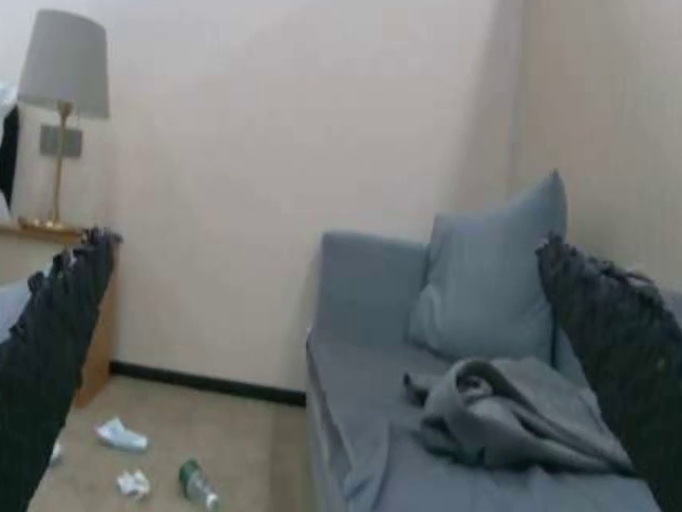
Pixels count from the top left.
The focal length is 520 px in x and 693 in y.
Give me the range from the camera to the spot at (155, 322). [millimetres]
about 2105 millimetres
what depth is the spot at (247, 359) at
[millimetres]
about 2162 millimetres
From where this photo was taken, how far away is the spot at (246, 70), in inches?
about 84.1 inches
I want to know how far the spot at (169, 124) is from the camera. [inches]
about 83.1 inches
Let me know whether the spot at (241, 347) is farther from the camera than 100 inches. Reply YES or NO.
NO
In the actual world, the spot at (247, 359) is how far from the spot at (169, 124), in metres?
about 0.822 metres
